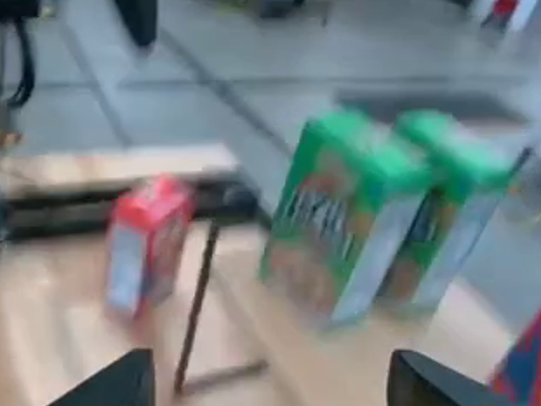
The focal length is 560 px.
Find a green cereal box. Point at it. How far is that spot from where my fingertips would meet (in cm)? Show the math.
Where the fingertips would meet: at (277, 375), depth ≈ 10.9 cm
Green cereal box: at (360, 180), depth ≈ 31.5 cm
Forward = object depth - fingertip depth = 31.5 - 10.9 = 20.6 cm
Right of the fingertips ≈ 6.7 cm
Down from the fingertips ≈ -7.4 cm
Straight-line distance = sqrt(forward^2 + right^2 + down^2) = sqrt(20.6^2 + 6.7^2 + (-7.4)^2) = 22.9 cm
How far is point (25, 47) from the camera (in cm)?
126.9
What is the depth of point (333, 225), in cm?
34.0
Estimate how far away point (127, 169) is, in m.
0.753
